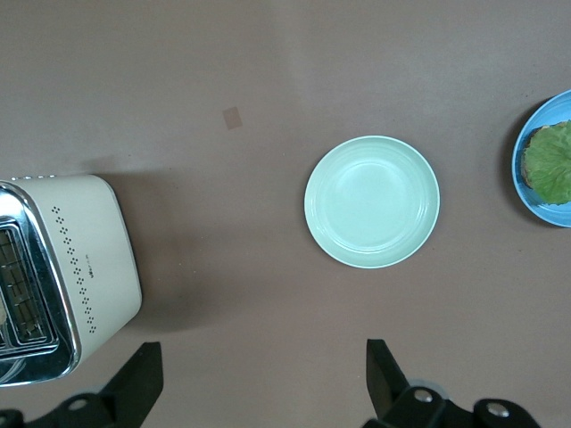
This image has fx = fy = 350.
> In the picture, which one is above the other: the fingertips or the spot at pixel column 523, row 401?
The fingertips
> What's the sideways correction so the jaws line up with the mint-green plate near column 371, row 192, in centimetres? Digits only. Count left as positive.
-13.7
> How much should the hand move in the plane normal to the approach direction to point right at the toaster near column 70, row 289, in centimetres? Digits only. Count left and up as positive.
25.2, -4.5
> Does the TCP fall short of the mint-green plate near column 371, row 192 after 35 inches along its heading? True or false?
False
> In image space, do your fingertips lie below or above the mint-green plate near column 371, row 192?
Below
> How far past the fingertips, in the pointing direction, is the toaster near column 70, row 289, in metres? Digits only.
0.244
